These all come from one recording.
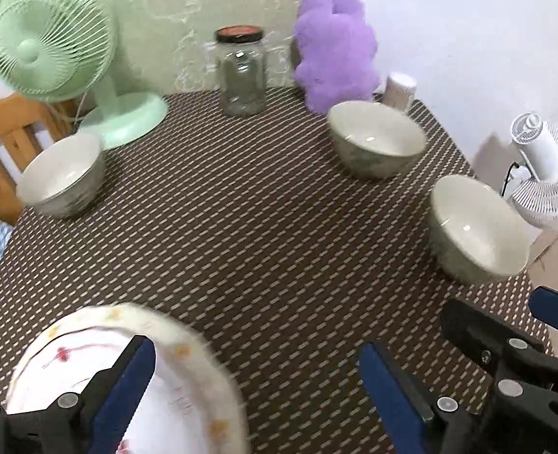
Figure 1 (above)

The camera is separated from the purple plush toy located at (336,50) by 39.0 cm.
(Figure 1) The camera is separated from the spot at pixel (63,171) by 31.0 cm.
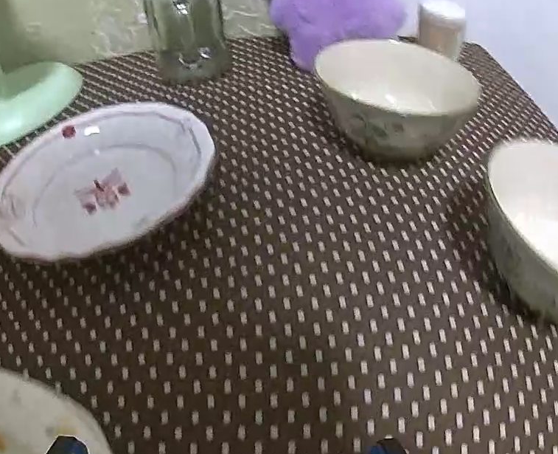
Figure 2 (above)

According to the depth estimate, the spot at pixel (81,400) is 21.3 cm from the camera.
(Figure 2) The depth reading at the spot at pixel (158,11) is 37.7 cm.
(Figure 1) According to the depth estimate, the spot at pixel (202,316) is 24.4 cm from the camera.
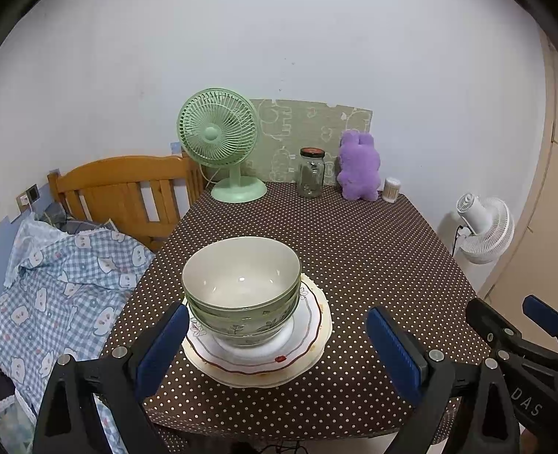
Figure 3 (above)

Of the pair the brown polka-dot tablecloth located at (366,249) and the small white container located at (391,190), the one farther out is the small white container.
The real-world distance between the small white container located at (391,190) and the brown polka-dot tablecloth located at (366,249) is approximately 30.4 cm.
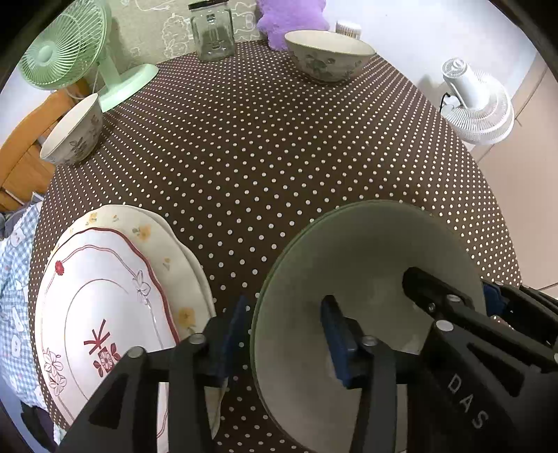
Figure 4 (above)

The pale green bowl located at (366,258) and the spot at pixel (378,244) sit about 1.0 cm from each other.
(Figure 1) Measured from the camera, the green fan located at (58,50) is 23.0 cm away.
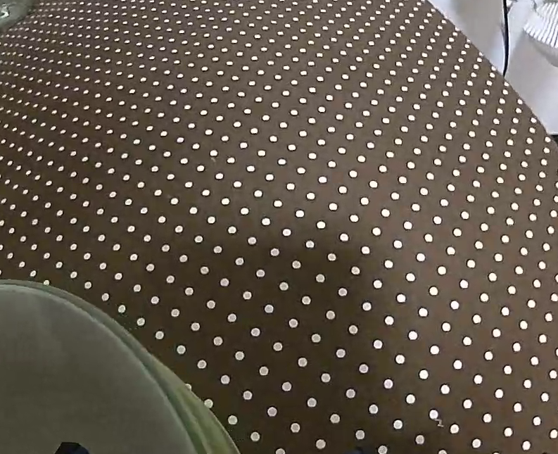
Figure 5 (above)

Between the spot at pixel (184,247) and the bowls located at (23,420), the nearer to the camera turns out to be the bowls located at (23,420).
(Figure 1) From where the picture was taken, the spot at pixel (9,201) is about 59.6 cm away.
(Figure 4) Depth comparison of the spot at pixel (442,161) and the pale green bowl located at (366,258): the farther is the spot at pixel (442,161).
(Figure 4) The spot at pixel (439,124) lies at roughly 22.3 cm from the camera.
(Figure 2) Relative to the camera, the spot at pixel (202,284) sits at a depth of 26.7 cm.
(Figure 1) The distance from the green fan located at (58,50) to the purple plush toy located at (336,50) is 37.4 cm.
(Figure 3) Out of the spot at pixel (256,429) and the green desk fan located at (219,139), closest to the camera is the spot at pixel (256,429).
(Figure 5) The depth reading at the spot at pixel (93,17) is 32.5 cm.
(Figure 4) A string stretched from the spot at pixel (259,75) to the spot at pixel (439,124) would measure 28.1 cm.
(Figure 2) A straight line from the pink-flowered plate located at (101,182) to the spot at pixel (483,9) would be 51.8 cm long.
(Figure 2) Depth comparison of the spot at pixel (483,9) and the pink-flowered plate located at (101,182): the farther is the spot at pixel (483,9).
